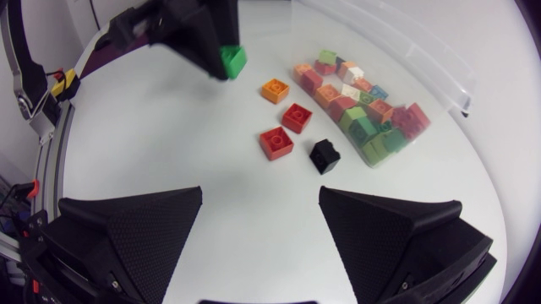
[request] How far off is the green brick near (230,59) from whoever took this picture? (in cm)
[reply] Its depth is about 17.3cm.
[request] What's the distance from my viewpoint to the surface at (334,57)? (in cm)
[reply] Looks like 22.0cm.
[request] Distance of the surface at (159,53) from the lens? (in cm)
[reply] The depth is 39.8cm.
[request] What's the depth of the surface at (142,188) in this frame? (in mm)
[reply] Estimated at 212mm.
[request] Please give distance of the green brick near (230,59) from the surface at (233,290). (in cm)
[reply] approx 23.6cm
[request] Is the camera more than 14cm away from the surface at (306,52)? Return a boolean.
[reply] True
